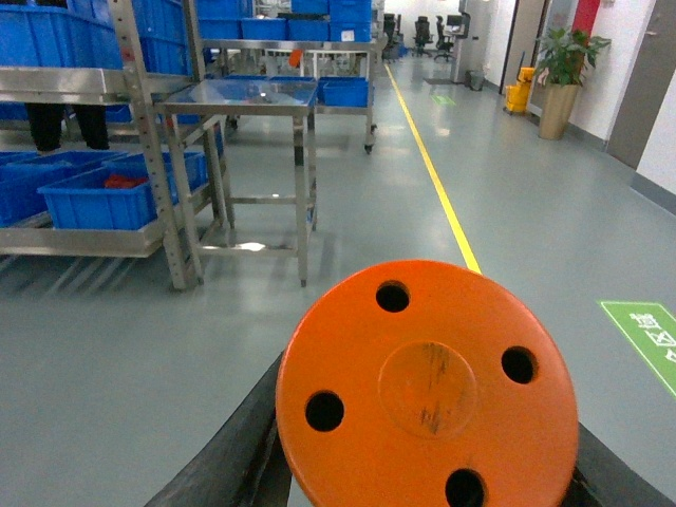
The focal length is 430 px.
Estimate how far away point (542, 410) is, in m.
0.07
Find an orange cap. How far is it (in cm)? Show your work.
Location: (428, 385)
Endpoints: (278, 383), (570, 383)
Size in pixels = 570 - 278 = 292 px
Real size ≈ 4.6 cm
Depth = focal length × real size / size in pixels = 430 × 4.6 / 292 = 6.8 cm
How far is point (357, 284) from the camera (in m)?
0.07
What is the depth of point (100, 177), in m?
1.86
